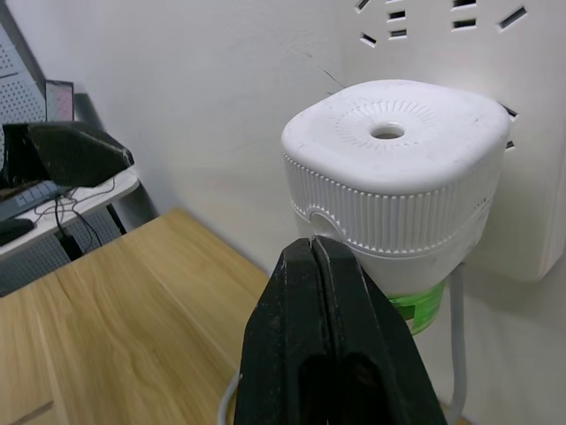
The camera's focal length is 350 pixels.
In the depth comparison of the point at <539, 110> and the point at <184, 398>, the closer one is the point at <539, 110>.
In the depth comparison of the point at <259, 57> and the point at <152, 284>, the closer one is the point at <259, 57>.
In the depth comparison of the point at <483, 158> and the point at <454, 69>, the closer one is the point at <483, 158>.
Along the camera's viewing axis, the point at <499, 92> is 0.106 m out.
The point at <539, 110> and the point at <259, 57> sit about 0.191 m from each other.
